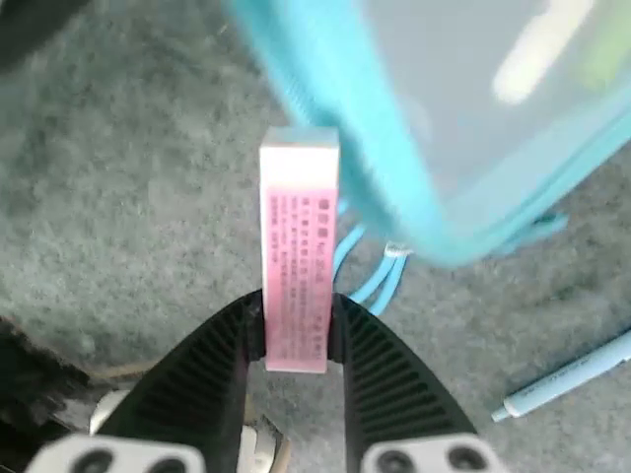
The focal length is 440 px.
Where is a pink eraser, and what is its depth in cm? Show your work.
Location: (298, 266)
Opposite edges: (294, 371), (299, 127)
Span in pixels = √((299 - 294)² + (371 - 127)²) = 244 px
Actual span ≈ 6.8 cm
Depth = focal length · actual span / span in pixels = 440 · 6.8 / 244 = 12.3 cm
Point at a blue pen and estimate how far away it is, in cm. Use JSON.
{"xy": [572, 379], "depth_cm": 22.7}
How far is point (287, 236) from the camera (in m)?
0.110
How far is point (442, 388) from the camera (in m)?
0.094
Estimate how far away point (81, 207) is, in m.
0.197
